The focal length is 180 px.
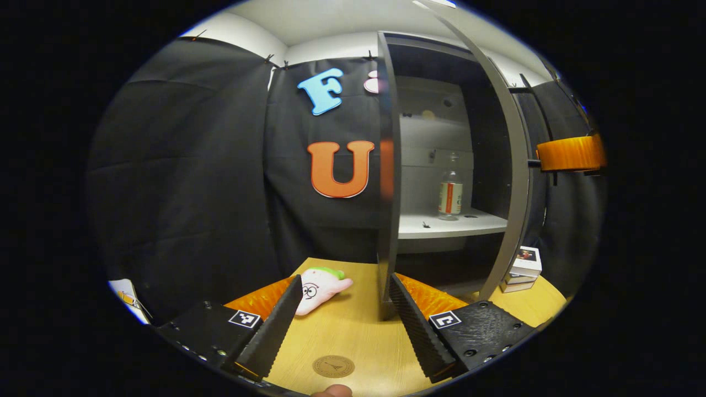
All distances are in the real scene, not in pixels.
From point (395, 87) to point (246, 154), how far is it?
0.694 metres

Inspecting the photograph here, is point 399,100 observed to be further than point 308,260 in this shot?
No

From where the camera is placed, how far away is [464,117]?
49.7 centimetres

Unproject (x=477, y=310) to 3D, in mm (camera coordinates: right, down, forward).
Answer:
(71, 69, 61)

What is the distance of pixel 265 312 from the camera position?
3.10 inches

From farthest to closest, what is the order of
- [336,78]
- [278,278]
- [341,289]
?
[278,278]
[336,78]
[341,289]

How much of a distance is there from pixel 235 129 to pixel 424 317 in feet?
2.881

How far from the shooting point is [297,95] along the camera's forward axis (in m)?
0.745

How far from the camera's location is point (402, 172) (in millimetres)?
557

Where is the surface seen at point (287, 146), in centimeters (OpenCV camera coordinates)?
(-30.9, -29.6, 76.9)

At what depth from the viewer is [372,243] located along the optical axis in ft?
2.546

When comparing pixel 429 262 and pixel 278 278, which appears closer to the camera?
pixel 429 262

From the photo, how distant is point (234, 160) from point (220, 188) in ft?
0.495

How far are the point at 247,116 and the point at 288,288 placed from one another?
2.807 feet

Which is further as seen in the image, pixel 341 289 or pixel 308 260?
pixel 308 260

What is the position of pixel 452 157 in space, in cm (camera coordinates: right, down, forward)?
(26.7, -13.2, 40.5)

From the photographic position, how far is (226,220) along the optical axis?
628 millimetres

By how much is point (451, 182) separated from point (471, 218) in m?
0.132

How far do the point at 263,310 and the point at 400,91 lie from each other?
2.368ft

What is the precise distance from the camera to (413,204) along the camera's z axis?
57.4 centimetres

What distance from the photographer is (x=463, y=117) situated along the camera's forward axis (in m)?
0.497

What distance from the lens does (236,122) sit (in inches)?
23.16

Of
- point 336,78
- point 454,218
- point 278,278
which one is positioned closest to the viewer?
point 454,218
